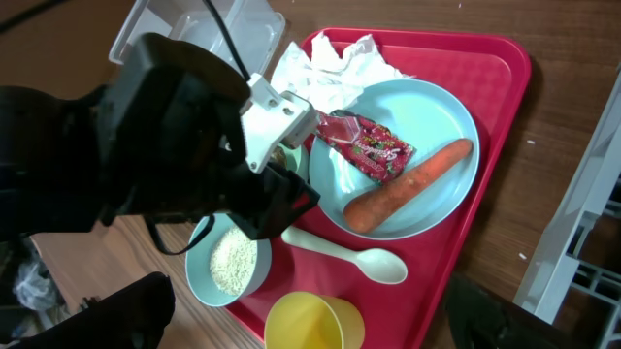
Q: Would cropping away the right half of the photo leave the part of the bowl at (212, 297) in it?
A: Yes.
Q: After turning this image 90 degrees to the right, is the pale blue plate at (410, 106) in the top or bottom half?
A: Bottom.
Q: Would the part of the pale blue plate at (410, 106) survive a crop that discards the left half of the image?
A: Yes.
